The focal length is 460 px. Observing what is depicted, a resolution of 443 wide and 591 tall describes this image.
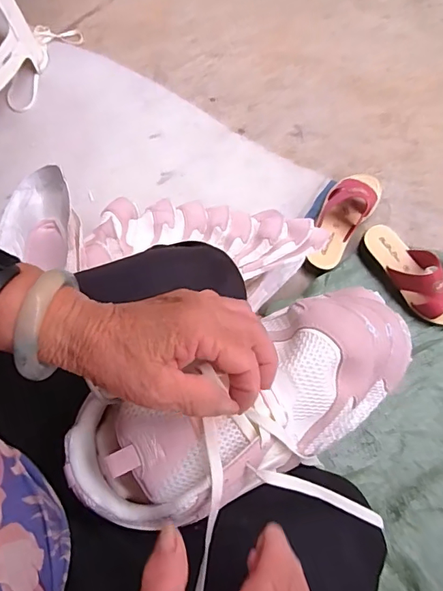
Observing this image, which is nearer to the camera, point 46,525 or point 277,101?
point 46,525

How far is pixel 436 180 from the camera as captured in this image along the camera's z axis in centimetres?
96.5

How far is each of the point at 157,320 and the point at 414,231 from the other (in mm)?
805

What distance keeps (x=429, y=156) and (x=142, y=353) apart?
0.919 m

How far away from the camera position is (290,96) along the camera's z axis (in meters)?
1.011

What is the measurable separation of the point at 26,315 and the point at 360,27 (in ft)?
3.670

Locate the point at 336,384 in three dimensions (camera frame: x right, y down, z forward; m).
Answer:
(0.083, 0.066, 0.342)

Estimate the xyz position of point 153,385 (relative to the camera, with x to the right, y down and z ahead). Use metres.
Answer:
(-0.036, 0.048, 0.236)

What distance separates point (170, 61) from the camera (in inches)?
39.83

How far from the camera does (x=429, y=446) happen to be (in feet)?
2.554

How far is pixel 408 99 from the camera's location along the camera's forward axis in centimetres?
102.7

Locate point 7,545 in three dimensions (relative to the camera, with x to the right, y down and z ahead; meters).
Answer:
(-0.136, 0.159, 0.271)

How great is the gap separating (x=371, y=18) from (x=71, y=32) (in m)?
0.666

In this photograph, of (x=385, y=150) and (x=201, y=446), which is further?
(x=385, y=150)

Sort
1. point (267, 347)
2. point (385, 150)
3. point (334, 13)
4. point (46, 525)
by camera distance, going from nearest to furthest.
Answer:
point (267, 347) → point (46, 525) → point (385, 150) → point (334, 13)

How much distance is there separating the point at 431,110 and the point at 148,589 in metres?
1.060

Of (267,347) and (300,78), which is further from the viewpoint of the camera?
(300,78)

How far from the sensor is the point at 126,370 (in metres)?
0.235

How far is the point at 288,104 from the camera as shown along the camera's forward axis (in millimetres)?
1003

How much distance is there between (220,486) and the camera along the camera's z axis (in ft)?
0.949

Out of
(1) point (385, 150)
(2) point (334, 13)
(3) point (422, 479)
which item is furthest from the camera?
(2) point (334, 13)

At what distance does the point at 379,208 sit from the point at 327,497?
0.722 metres

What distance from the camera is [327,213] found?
2.888ft
